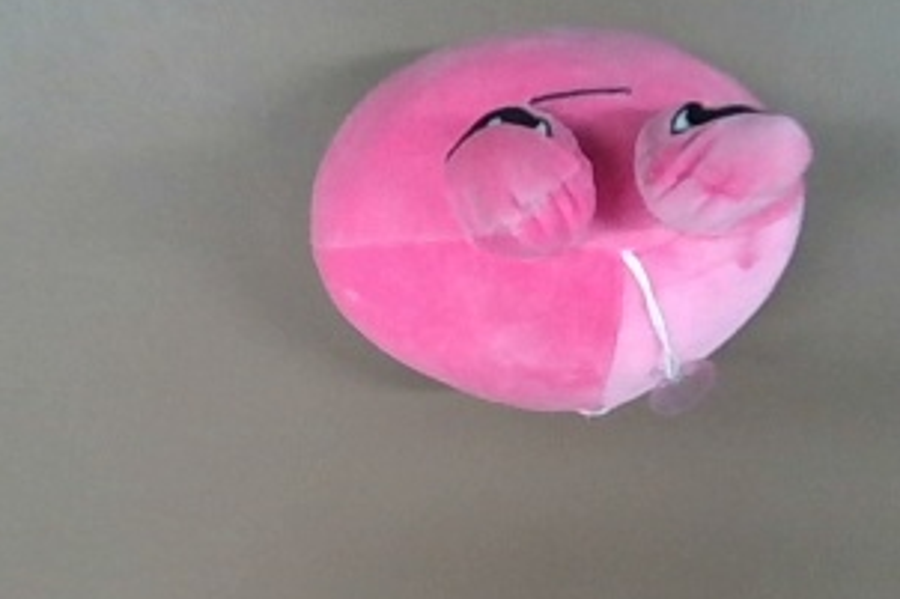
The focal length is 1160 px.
Does the width of the hot-pink toy at pixel column 561, row 210 exceed 30 cm? Write 1 for yes and 0 for no.
0
